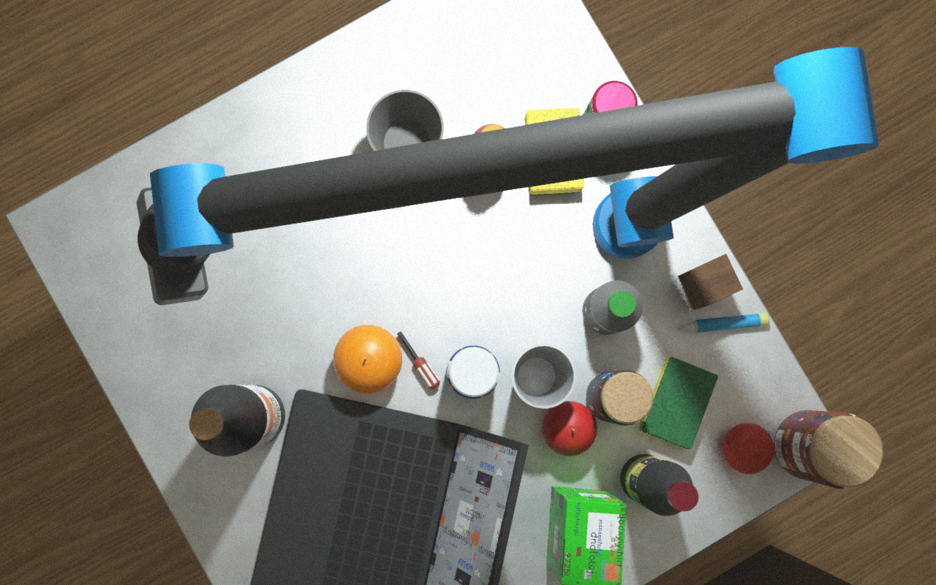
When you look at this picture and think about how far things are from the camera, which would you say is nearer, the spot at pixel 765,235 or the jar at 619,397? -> The jar at 619,397
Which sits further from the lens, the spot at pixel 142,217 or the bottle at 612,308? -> The bottle at 612,308
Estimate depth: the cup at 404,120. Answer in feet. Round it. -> 5 feet
